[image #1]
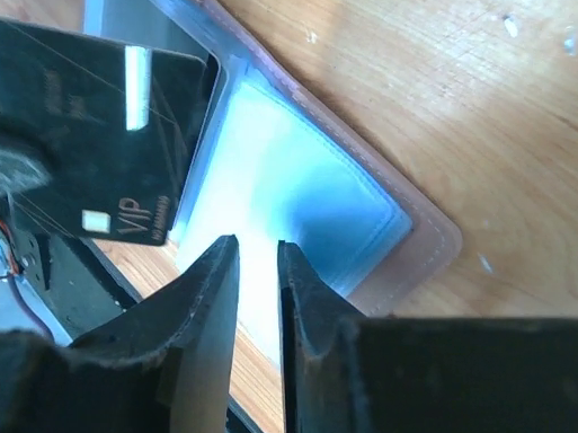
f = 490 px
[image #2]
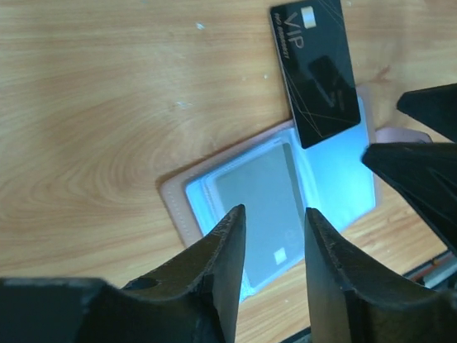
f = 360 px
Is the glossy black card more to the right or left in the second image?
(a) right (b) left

a

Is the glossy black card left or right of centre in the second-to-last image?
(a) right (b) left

b

